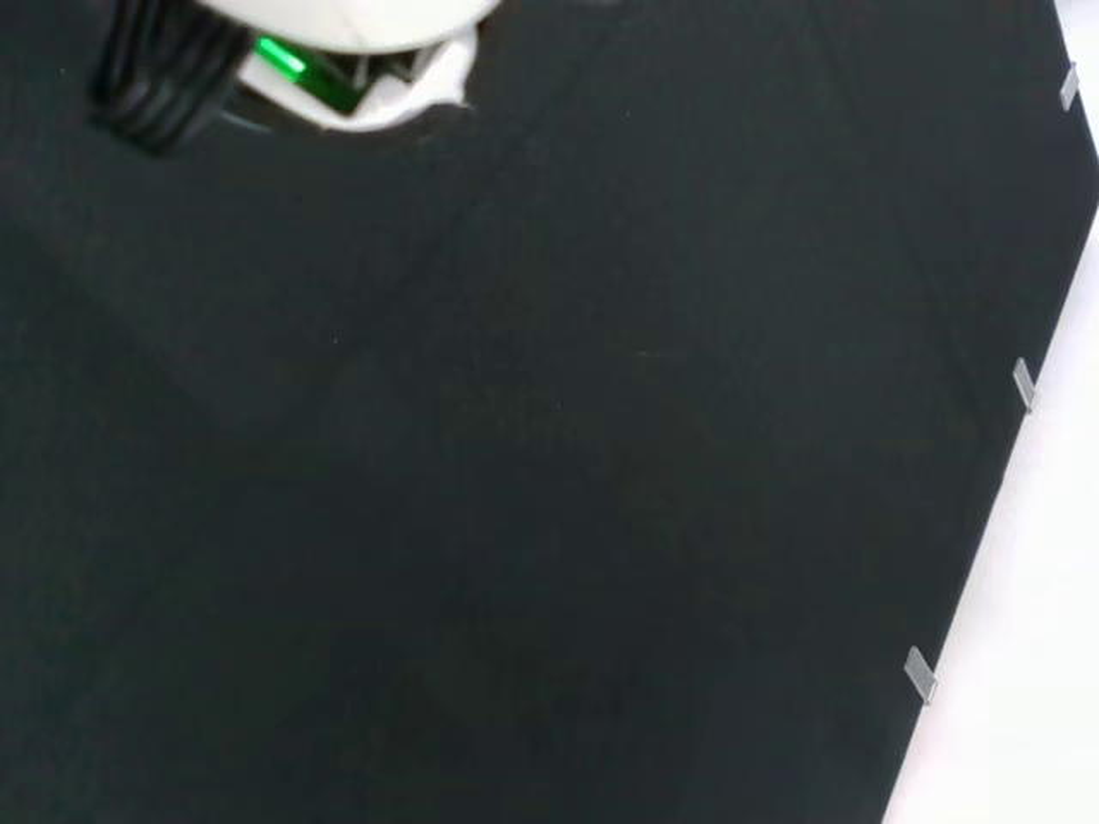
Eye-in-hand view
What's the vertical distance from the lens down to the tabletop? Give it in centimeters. about 31.8 centimetres
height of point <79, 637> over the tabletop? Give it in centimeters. about 0.0 centimetres
